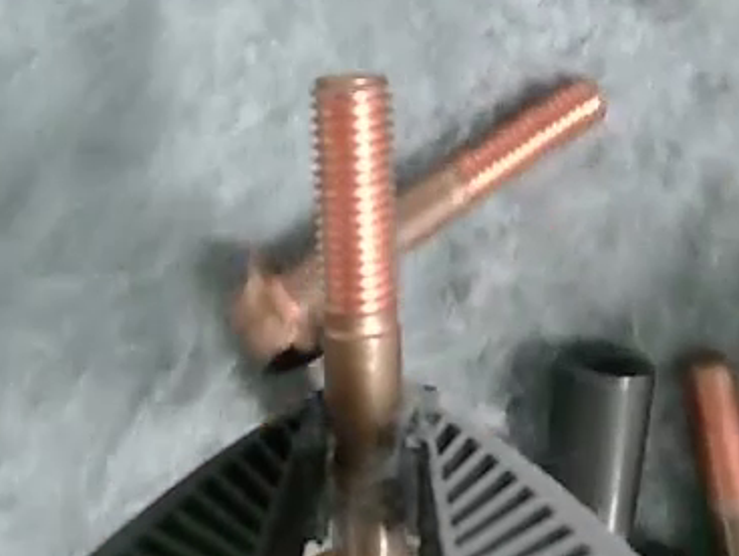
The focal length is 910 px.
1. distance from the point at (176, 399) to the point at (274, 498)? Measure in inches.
3.2 inches
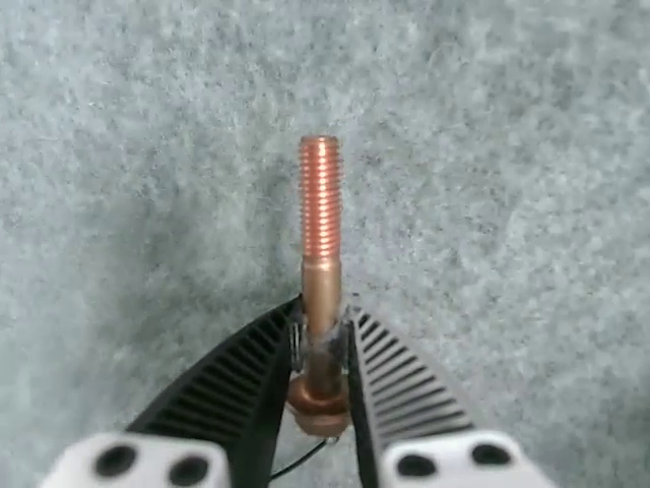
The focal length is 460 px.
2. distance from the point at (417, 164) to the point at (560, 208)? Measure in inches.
1.7 inches
